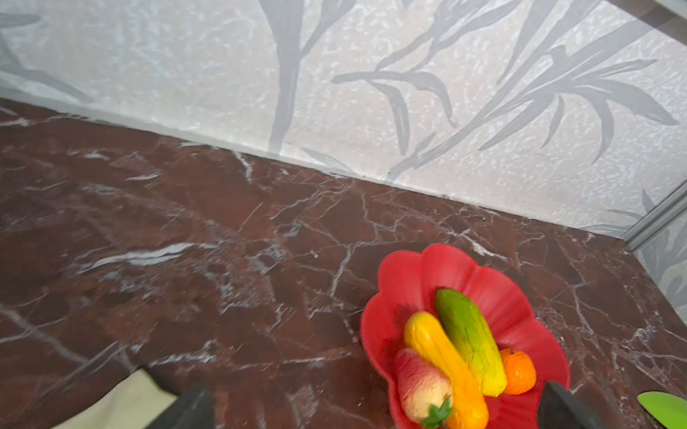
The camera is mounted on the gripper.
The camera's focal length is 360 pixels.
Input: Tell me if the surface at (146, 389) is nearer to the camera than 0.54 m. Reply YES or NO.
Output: YES
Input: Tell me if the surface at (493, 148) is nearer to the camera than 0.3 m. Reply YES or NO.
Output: NO
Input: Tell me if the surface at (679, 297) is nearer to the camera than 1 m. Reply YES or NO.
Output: YES
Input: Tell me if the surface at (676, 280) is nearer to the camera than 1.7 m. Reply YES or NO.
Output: YES
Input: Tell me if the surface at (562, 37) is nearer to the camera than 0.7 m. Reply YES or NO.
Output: YES
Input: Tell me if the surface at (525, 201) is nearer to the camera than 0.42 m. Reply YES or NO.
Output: NO
